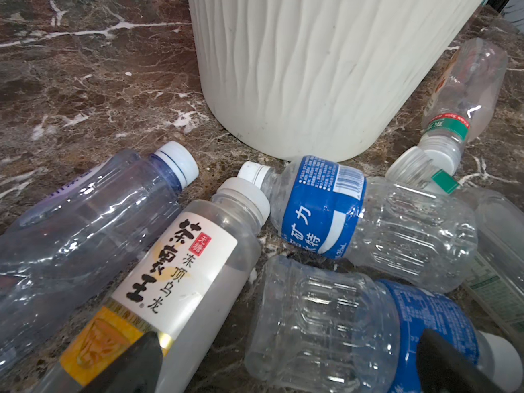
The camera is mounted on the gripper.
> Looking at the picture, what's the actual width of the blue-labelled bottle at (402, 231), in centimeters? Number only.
5.3
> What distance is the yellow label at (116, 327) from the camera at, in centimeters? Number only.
12.0
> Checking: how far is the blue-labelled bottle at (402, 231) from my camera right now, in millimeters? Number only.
167
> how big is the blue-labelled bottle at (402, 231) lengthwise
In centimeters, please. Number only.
14.6
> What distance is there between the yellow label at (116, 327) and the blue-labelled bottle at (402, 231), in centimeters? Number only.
15.8
